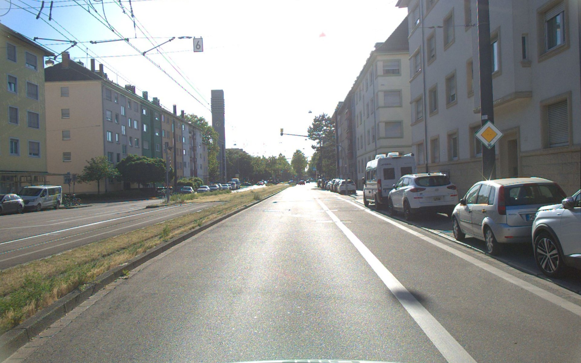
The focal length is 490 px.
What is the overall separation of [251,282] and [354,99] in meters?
67.5

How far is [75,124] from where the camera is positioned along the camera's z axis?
66394 millimetres

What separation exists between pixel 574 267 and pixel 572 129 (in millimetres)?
9276

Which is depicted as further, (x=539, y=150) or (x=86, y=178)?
(x=86, y=178)

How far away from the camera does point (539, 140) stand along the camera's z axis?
57.1 feet

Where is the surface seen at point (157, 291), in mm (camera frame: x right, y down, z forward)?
(-1888, 1476, 6699)

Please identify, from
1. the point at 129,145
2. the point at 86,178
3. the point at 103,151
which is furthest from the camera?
the point at 129,145

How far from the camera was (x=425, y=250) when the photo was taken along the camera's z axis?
10.8 m

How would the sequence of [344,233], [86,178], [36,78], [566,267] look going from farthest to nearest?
[86,178]
[36,78]
[344,233]
[566,267]

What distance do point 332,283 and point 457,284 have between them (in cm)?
186

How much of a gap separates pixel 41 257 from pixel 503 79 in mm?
16626

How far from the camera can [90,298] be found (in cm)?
640

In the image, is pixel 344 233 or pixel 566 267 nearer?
pixel 566 267

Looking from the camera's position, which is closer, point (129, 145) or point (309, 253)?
point (309, 253)

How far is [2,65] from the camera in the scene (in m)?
43.9

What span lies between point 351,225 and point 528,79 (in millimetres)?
8256

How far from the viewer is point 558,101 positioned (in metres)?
16.0

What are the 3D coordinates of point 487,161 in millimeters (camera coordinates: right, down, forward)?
(8780, -753, 22288)

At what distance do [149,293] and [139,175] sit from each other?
62870mm

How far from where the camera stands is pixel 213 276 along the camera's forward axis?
25.8 feet

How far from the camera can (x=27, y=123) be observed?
156 feet

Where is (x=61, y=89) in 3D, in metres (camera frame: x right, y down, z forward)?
(-31.78, -11.51, 66.44)

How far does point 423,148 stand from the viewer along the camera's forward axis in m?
33.3
